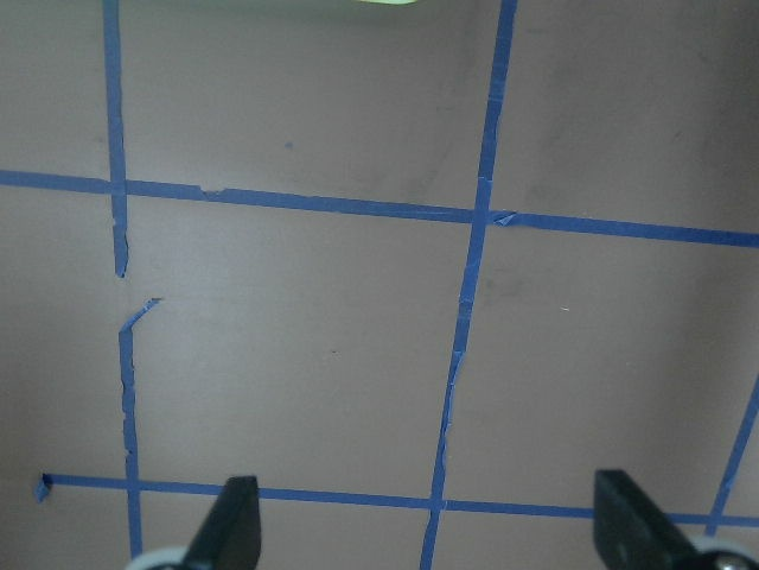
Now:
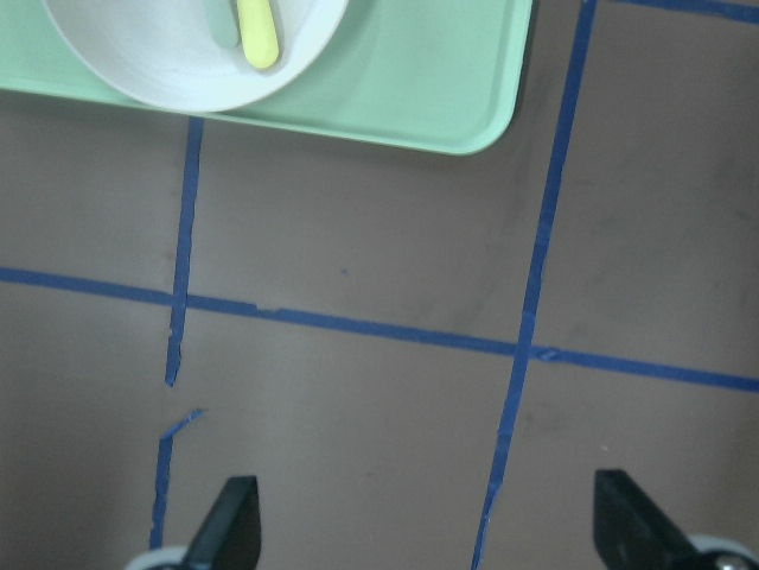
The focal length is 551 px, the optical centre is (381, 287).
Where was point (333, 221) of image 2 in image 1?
[272, 89]
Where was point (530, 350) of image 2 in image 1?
[488, 216]
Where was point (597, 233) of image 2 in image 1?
[552, 85]
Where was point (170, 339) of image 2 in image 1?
[114, 228]
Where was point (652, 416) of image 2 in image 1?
[612, 275]
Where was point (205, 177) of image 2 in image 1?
[127, 47]
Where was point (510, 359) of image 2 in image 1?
[467, 226]
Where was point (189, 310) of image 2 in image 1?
[130, 197]
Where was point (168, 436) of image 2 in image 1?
[127, 328]
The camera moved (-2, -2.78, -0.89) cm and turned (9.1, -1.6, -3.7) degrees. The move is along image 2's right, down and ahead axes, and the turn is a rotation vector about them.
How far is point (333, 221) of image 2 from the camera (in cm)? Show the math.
Match in image 1: (272, 89)
Lens distortion: small
Corrected for the turn = (272, 89) rotated by (-9.1, 1.6, 3.7) degrees = (302, 178)
Shift in y = 178 - 221 = -43 px
Pixels from centre = 178 - 287 = -109 px
Depth = (focal length * move down - pixels from centre * move ahead) / shift = (551 * (-2.78) - (-109) * (-0.89)) / (-43) = (-1531.78 - 97.01) / (-43) = -1628.79 / (-43) = 37.9 cm
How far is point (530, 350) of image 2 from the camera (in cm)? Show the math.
Match in image 1: (488, 216)
Lens distortion: small
Corrected for the turn = (488, 216) rotated by (-9.1, 1.6, 3.7) degrees = (505, 311)
Shift in y = 311 - 350 = -39 px
Pixels from centre = 311 - 287 = 24 px
Depth = (focal length * move down - pixels from centre * move ahead) / shift = (551 * (-2.78) - 24 * (-0.89)) / (-39) = (-1531.78 - (-21.36)) / (-39) = -1510.42 / (-39) = 38.7 cm
